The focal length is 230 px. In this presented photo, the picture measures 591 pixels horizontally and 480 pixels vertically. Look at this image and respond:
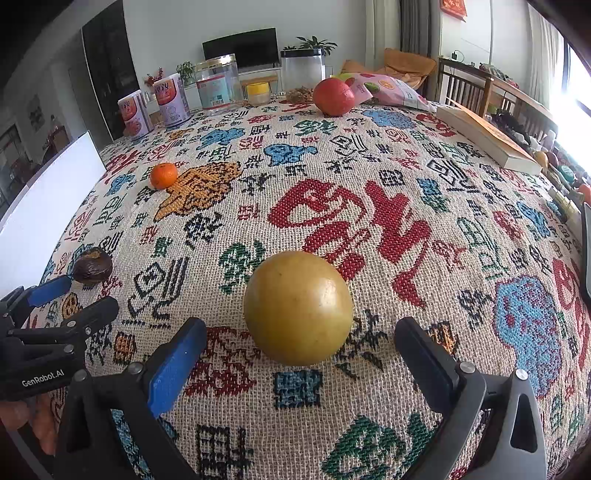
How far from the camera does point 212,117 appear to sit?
0.370m

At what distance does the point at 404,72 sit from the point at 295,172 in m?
2.208

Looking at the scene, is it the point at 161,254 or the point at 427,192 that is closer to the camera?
the point at 161,254

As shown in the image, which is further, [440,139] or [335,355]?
[440,139]

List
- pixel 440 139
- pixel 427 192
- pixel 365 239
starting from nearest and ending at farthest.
pixel 365 239
pixel 427 192
pixel 440 139

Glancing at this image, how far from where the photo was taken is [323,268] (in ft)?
0.294

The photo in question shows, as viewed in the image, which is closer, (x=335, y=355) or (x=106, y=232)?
(x=335, y=355)

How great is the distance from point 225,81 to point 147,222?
338 millimetres

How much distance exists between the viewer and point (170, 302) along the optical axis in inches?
5.07

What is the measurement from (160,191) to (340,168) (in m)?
0.195

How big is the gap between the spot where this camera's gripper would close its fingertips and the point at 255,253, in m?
0.051

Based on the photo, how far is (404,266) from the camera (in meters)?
0.134

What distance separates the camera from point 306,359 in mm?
83

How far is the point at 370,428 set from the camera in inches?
3.13

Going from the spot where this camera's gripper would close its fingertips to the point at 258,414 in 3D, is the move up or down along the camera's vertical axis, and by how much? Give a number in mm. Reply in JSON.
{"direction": "down", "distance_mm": 40}

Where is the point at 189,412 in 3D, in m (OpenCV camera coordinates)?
(-0.057, 0.082, 0.087)

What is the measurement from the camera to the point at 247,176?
0.205 metres

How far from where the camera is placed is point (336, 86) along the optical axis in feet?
0.867

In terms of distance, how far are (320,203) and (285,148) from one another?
109mm

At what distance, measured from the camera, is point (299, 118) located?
0.310 metres

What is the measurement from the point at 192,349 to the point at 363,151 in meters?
0.245

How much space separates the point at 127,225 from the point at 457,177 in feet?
1.156

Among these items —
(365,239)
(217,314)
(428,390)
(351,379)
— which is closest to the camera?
(428,390)

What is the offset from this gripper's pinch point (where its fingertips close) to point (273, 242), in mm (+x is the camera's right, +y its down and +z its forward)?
(-18, -44, 23)

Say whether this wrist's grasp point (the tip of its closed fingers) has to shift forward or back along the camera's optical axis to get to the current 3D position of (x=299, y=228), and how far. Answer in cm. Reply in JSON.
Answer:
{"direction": "forward", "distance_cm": 3.0}

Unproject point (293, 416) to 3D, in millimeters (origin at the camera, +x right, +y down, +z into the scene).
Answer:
(-2, 76, 87)

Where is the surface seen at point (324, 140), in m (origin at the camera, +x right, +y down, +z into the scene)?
(0.031, -0.136, 0.245)
